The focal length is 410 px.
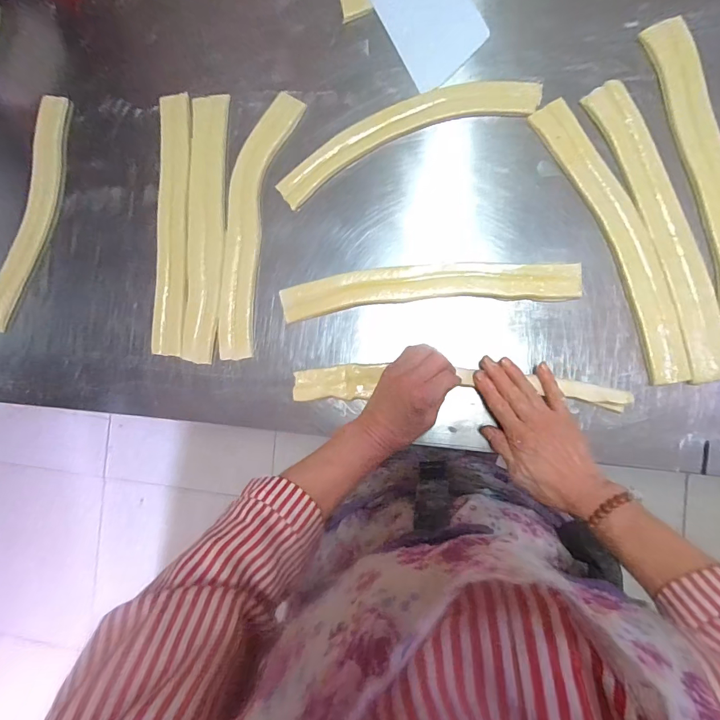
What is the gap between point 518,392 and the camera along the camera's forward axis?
43.8 cm

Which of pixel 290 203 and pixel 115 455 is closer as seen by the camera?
pixel 290 203

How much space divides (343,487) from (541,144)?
444 millimetres

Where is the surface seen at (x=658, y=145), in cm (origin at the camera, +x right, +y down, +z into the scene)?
(33.4, -24.0, 46.0)

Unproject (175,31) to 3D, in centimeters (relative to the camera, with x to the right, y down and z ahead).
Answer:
(-24.8, -44.1, 55.1)

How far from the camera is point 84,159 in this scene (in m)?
0.582

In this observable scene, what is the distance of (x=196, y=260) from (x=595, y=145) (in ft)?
1.648

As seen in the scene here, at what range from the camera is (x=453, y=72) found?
0.499 m

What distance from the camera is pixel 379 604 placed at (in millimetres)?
201

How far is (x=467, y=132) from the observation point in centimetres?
49.4

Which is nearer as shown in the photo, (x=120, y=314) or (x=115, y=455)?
(x=120, y=314)

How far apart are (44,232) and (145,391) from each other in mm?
280

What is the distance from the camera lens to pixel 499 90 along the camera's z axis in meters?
0.483

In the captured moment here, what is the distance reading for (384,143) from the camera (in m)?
0.516

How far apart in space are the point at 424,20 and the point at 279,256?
0.340 meters

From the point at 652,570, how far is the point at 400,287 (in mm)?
356

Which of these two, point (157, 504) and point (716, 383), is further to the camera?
point (157, 504)

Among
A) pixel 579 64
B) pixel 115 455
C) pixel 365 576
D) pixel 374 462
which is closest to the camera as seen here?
pixel 365 576

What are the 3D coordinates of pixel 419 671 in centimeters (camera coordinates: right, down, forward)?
(2.3, 12.2, 16.0)

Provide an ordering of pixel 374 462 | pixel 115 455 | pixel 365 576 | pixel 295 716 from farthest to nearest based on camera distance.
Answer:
pixel 115 455, pixel 374 462, pixel 365 576, pixel 295 716

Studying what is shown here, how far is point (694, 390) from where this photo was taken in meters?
0.446

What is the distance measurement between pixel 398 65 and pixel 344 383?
0.401m

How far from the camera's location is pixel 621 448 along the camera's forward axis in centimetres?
45.9
